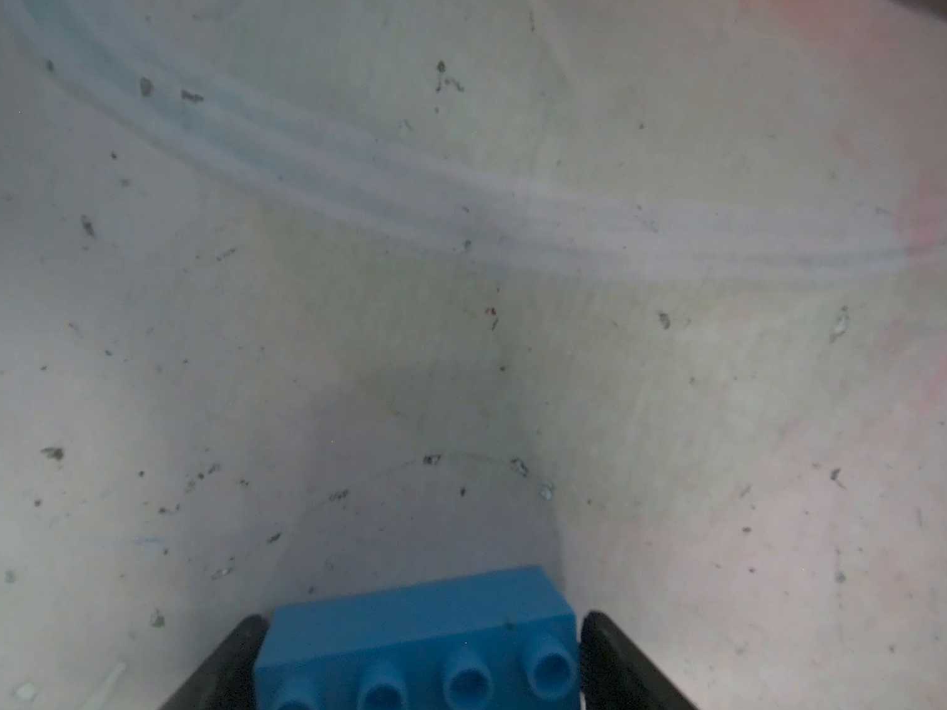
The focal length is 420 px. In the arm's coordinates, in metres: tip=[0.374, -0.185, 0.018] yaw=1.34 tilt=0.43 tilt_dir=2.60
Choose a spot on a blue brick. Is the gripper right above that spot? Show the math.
Blue brick: pixel (421, 656)
Where the gripper would land: (423, 621)
Gap right in the image ≈ -0.002 m
Gap up in the image ≈ 0.001 m
Image right, in the arm's axes = (cos(yaw), sin(yaw)) = (cos(1.34), sin(1.34)) = (0.229, 0.973)
Image up, in the arm's axes = (-sin(yaw), cos(yaw)) = (-0.973, 0.229)
Move = gap right * image right + gap up * image up = -0.002 * (0.229, 0.973) + 0.001 * (-0.973, 0.229) = (-0.001, -0.002) m
Goal = tip + move = (0.374, -0.185) + (-0.001, -0.002) = (0.373, -0.187) m
Length of the move = sqrt((-0.001)^2 + (-0.002)^2) = 0.002 m
Lined up (within 0.02 m)? 0.002 < 0.02, so yes
